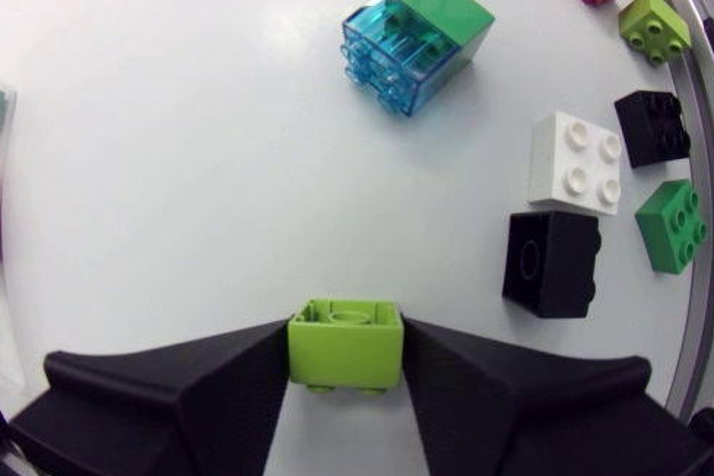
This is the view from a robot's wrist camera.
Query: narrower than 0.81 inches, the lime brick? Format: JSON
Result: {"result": false}
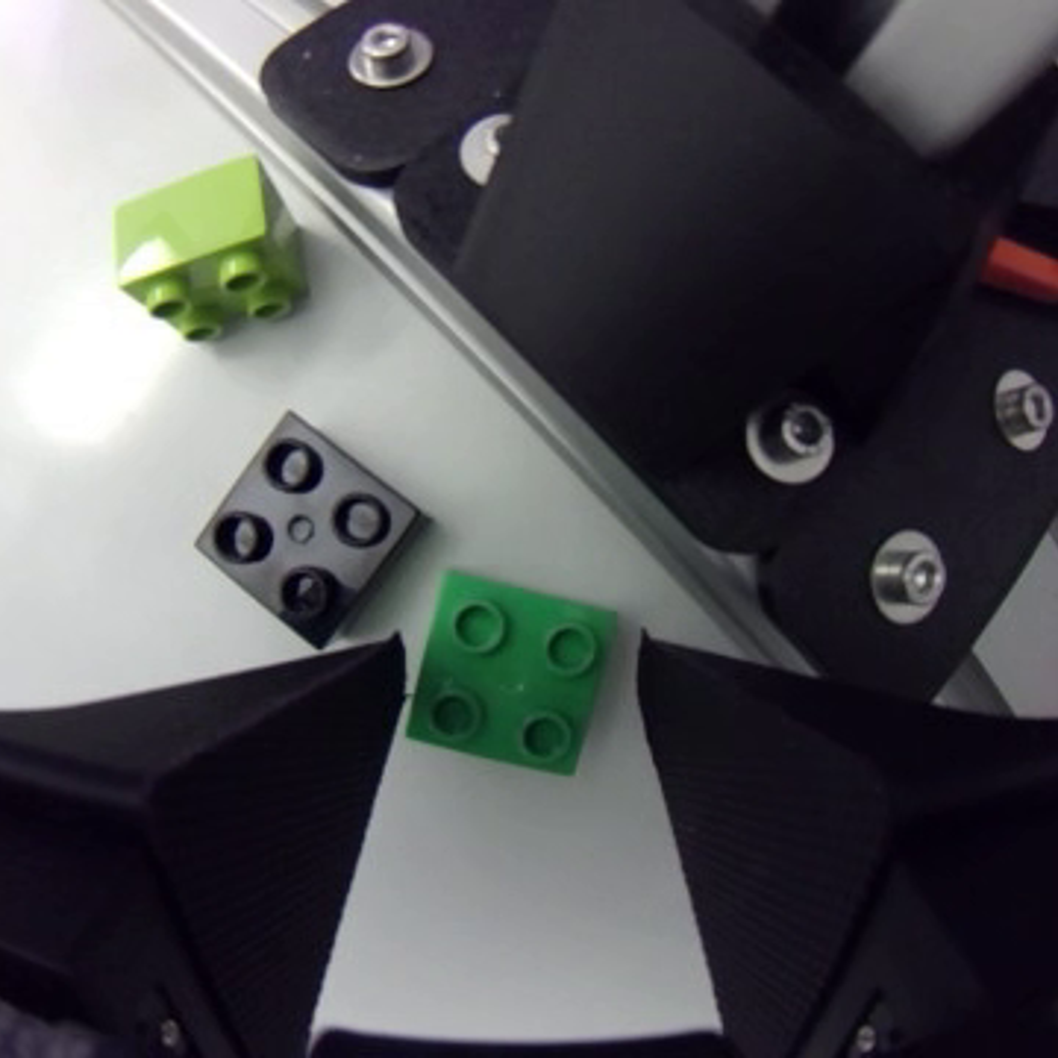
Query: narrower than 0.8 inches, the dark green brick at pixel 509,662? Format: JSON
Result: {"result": false}
